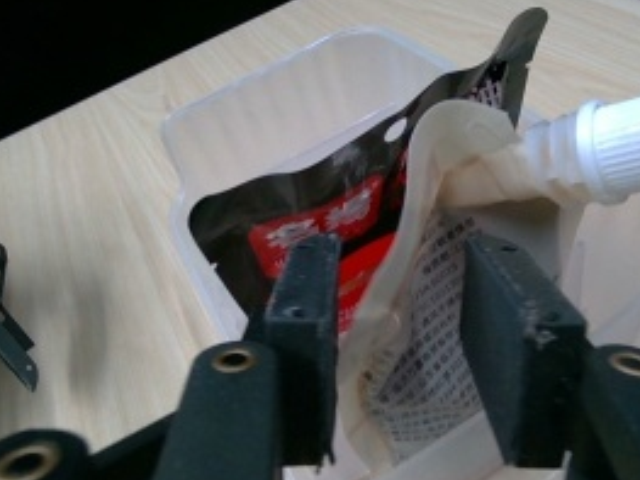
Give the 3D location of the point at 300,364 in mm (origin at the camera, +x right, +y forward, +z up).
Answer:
(-3, 73, -17)

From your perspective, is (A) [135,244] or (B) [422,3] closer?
(A) [135,244]

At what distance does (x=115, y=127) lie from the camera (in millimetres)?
460

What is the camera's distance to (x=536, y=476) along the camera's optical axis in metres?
0.197

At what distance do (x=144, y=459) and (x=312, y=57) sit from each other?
0.246 metres

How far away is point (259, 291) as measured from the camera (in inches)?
6.10

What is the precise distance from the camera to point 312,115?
0.297m

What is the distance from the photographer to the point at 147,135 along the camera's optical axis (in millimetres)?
439

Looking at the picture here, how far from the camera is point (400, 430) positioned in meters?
0.149

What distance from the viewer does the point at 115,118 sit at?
0.471 m

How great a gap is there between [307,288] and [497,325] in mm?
30

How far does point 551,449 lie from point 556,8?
432 mm

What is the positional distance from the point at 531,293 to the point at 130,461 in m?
0.059

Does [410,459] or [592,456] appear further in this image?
[410,459]

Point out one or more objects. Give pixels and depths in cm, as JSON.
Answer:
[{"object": "spouted pouch", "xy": [429, 315], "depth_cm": 12.4}]

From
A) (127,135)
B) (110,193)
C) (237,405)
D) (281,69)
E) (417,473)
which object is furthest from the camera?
(127,135)

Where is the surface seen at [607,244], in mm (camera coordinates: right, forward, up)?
(106, 188, -2)

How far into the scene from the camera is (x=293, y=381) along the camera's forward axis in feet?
0.244
